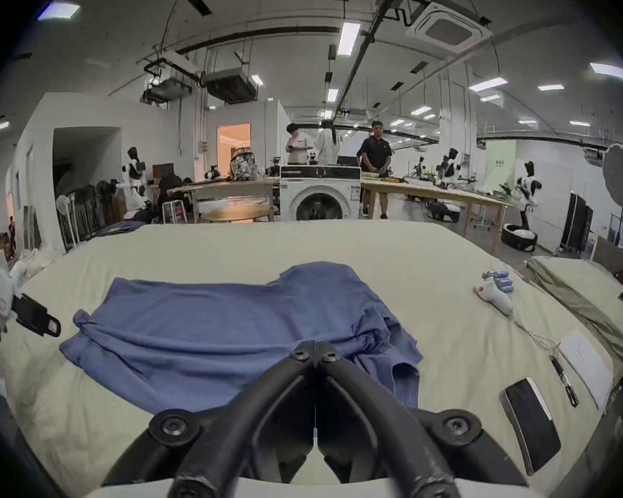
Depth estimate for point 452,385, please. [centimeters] 20.3 centimeters
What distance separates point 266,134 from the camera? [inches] 219.4 inches
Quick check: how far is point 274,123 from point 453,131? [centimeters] 556.3 centimeters
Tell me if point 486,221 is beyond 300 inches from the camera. No
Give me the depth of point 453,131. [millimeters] 4589 millimeters
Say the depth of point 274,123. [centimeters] 546.7 centimeters
